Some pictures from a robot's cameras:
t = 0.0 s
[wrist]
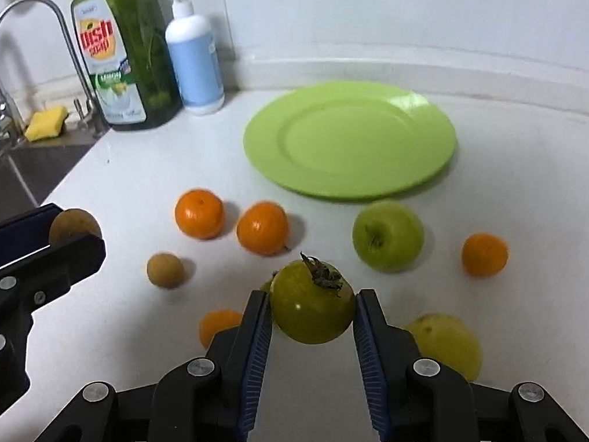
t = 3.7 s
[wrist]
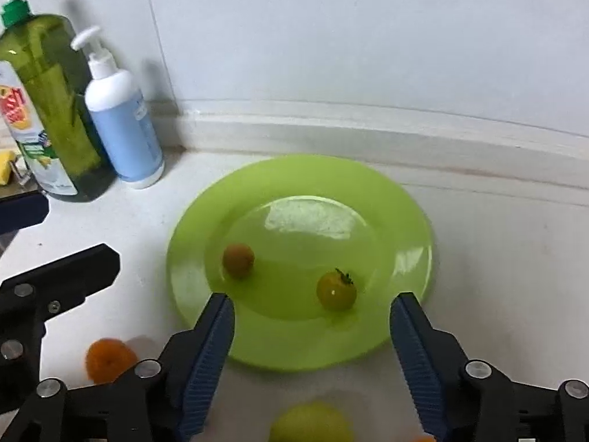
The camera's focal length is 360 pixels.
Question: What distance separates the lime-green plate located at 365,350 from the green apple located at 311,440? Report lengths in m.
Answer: 0.076 m

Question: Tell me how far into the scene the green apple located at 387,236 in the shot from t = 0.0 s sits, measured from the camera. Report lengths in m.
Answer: 0.228 m

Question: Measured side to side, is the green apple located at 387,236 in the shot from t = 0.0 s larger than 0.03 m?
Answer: yes

